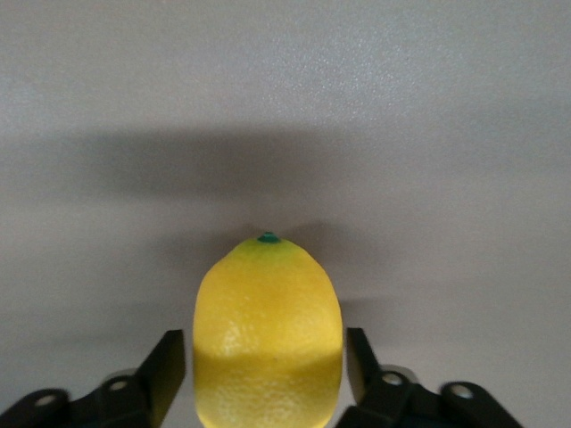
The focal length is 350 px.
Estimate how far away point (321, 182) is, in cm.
15.5
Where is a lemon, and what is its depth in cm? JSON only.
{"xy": [268, 329], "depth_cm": 11.0}
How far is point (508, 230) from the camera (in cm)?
16.2
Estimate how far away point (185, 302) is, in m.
0.170
